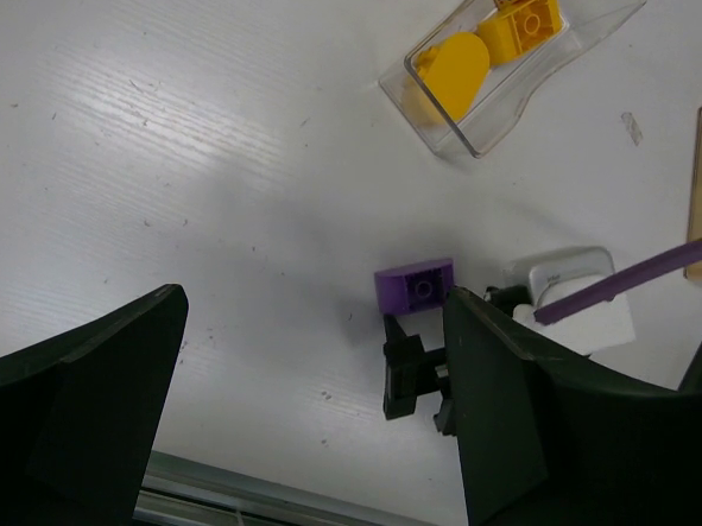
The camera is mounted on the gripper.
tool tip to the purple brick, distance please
0.218m
